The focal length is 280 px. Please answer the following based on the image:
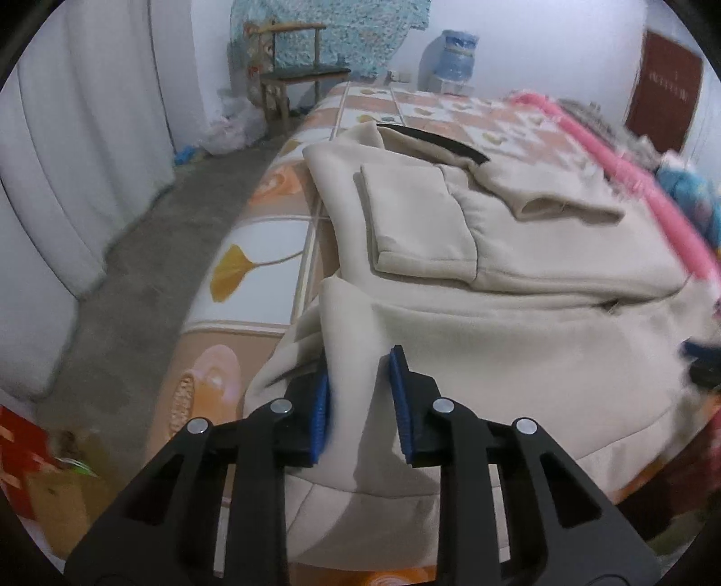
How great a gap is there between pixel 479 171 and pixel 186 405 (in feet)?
0.93

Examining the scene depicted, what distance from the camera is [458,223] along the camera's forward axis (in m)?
0.18

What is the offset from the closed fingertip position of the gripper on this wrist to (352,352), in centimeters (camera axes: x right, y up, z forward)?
(-0.4, 0.9, -2.1)

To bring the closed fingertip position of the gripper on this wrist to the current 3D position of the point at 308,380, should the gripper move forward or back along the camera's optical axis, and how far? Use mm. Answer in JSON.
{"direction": "back", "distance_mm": 37}

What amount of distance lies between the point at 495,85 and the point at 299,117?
1483 millimetres

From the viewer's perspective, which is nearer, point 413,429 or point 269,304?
point 413,429

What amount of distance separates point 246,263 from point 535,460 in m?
0.19

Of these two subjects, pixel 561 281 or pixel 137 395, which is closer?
pixel 561 281

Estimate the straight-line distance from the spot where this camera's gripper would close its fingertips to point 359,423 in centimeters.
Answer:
3.5

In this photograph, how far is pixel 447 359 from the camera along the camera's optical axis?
0.13 m

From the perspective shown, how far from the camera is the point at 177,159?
1.23 m

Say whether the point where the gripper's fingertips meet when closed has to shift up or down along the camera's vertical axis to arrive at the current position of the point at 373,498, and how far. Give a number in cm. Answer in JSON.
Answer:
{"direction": "down", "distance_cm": 5.0}

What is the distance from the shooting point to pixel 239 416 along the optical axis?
12.0 cm

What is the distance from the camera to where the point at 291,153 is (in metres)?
0.28

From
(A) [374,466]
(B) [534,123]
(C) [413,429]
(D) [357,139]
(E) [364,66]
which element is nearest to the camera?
(C) [413,429]

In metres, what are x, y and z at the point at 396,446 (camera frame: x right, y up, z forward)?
(0.014, -0.065, 0.100)

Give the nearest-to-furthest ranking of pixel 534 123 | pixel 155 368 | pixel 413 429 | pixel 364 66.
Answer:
pixel 413 429 → pixel 534 123 → pixel 155 368 → pixel 364 66

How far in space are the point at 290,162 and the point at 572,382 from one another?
1.018 feet

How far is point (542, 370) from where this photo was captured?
5.18 inches

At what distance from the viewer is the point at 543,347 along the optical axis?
136 millimetres

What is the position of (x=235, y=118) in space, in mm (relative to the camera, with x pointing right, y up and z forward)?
(-730, 978, 1270)

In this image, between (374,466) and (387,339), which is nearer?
(374,466)

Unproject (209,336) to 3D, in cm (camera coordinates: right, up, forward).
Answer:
(-9.1, -2.9, 14.7)

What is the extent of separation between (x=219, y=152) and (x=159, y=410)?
5.157ft

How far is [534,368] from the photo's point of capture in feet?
0.43

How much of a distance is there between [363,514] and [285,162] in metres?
0.30

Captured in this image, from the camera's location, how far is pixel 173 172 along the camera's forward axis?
43.84 inches
